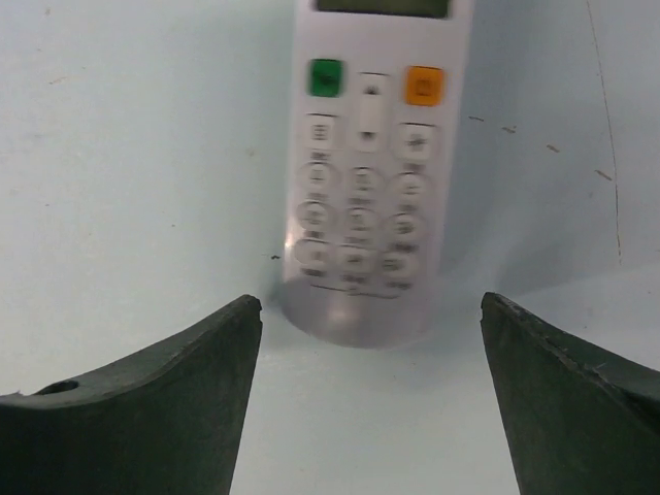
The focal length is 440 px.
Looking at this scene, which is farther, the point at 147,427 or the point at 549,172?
the point at 549,172

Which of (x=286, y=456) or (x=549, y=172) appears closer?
(x=549, y=172)

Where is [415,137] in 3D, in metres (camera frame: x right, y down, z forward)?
(0.022, -0.028, 0.113)

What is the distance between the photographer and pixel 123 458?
0.070 metres

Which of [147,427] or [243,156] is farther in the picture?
[243,156]

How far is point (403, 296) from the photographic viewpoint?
126 mm

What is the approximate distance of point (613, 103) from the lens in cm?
13.0

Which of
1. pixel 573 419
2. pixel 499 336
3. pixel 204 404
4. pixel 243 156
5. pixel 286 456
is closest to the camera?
pixel 573 419

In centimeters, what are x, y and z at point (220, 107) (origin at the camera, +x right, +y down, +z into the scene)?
(-3.4, -4.4, 14.4)

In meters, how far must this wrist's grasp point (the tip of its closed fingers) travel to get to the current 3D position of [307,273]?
0.028

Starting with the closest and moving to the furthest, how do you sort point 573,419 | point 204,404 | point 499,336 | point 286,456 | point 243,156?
point 573,419 → point 204,404 → point 499,336 → point 243,156 → point 286,456

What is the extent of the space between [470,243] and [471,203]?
0.014 metres

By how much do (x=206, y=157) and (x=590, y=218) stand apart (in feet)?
0.420

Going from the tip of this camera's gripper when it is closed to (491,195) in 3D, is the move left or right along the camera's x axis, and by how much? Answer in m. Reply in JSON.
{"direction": "right", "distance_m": 0.039}

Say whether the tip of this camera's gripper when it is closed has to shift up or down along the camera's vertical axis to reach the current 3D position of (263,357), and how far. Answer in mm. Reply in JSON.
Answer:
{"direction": "down", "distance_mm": 22}

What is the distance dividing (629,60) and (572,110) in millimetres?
22

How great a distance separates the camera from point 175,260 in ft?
0.520

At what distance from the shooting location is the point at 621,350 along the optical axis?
0.491 feet

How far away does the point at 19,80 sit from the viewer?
0.489 feet

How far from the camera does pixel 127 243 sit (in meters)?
0.159

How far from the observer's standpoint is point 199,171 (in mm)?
150

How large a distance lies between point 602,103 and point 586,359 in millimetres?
89

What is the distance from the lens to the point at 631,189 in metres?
0.136

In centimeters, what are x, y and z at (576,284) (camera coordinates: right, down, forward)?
(8.5, 1.3, 14.6)

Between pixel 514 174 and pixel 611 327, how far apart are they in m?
0.066

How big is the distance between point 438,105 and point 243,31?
0.067 m

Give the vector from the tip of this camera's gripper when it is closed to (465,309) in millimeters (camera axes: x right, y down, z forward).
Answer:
(34, 4, 3)
